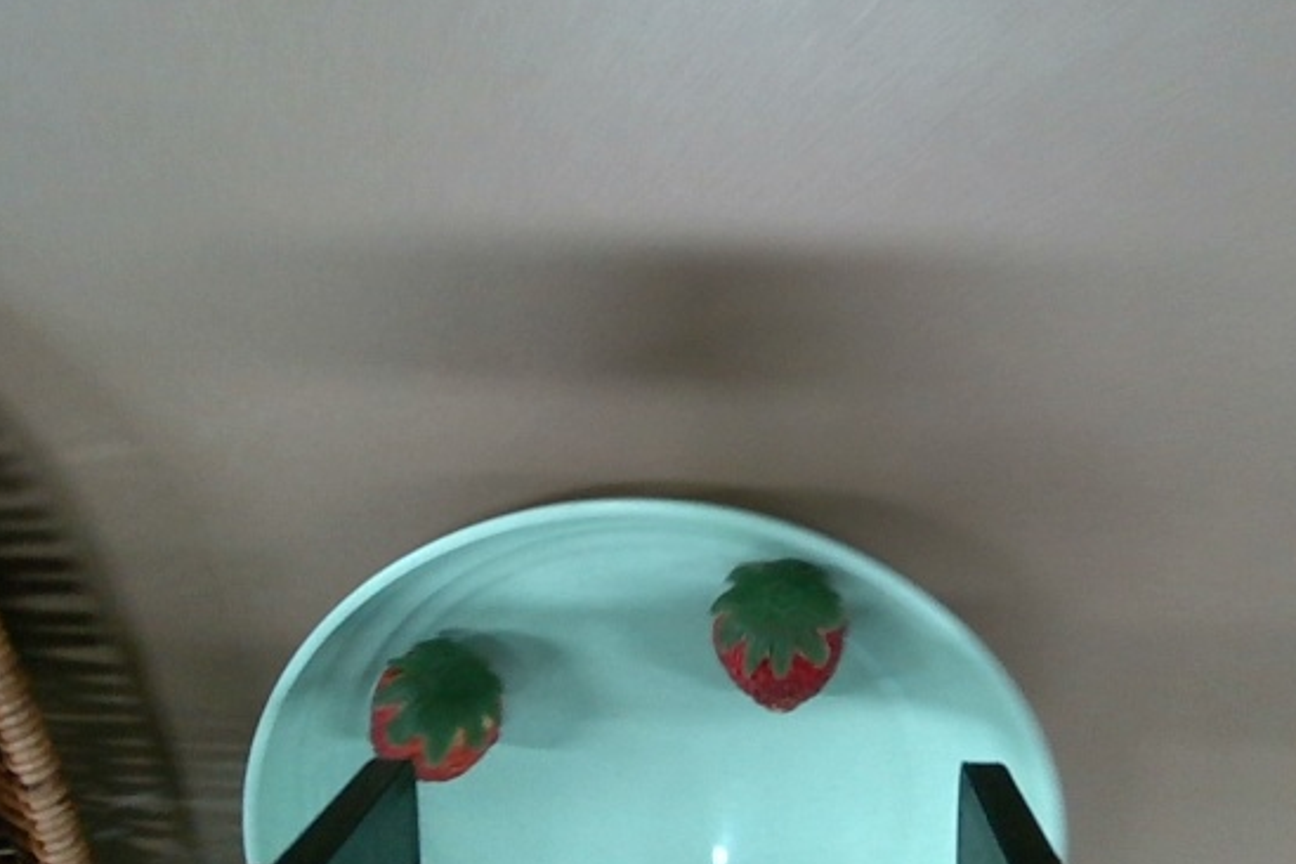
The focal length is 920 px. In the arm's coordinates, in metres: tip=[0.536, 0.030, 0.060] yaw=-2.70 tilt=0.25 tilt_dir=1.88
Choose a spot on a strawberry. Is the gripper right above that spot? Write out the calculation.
Strawberry: pixel (780, 619)
Where the gripper would land: (709, 636)
Offset right in the image ≈ 0.016 m
Offset up in the image ≈ 0.006 m
Image right, in the arm's axes = (cos(yaw), sin(yaw)) = (cos(-2.70), sin(-2.70)) = (-0.904, -0.427)
Image up, in the arm's axes = (-sin(yaw), cos(yaw)) = (0.427, -0.904)
Move = offset right × image right + offset up × image up = 0.016 × (-0.904, -0.427) + 0.006 × (0.427, -0.904) = (-0.012, -0.012) m
Goal = tip + move = (0.536, 0.030) + (-0.012, -0.012) = (0.524, 0.018) m
Distance to move = √((-0.012)² + (-0.012)²) = 0.017 m
Lined up (within 0.02 m)? 0.017 < 0.02, so yes
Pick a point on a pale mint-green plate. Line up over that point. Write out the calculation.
Pale mint-green plate: pixel (655, 836)
Where the gripper would land: (709, 636)
Offset right in the image ≈ -0.019 m
Offset up in the image ≈ -0.070 m
Image right, in the arm's axes = (cos(yaw), sin(yaw)) = (cos(-2.70), sin(-2.70)) = (-0.904, -0.427)
Image up, in the arm's axes = (-sin(yaw), cos(yaw)) = (0.427, -0.904)
Move = offset right × image right + offset up × image up = -0.019 × (-0.904, -0.427) + (-0.070) × (0.427, -0.904) = (-0.013, 0.071) m
Goal = tip + move = (0.536, 0.030) + (-0.013, 0.071) = (0.523, 0.101) m
Distance to move = √((-0.013)² + 0.071²) = 0.072 m
Lined up to begin with (within 0.02 m)? 0.072 ≥ 0.02, so no
